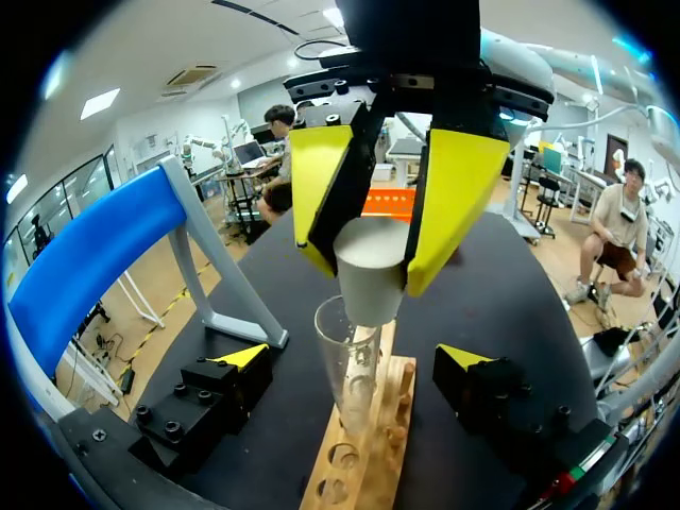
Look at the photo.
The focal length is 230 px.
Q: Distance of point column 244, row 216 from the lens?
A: Somewhere near 2366 millimeters.
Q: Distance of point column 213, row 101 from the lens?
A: Somewhere near 3594 millimeters.
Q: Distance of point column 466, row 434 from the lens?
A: Somewhere near 169 millimeters.
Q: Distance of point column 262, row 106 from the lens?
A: Somewhere near 4368 millimeters.
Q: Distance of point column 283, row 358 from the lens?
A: Somewhere near 278 millimeters.
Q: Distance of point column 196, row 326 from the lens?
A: Somewhere near 325 millimeters.
